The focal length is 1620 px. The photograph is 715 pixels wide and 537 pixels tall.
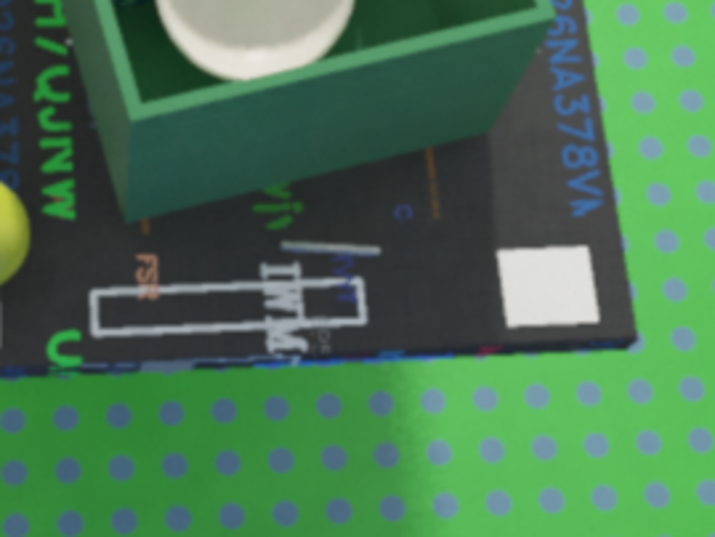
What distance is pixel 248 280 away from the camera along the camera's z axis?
1.077 meters

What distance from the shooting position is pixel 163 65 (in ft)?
3.653

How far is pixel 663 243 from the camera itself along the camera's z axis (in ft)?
6.114

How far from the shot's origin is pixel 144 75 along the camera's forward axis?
110.9 centimetres

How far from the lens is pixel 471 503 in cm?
173.5

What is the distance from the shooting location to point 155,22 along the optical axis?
1123mm

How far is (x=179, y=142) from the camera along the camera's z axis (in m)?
0.971

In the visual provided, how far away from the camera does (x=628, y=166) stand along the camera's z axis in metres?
1.888
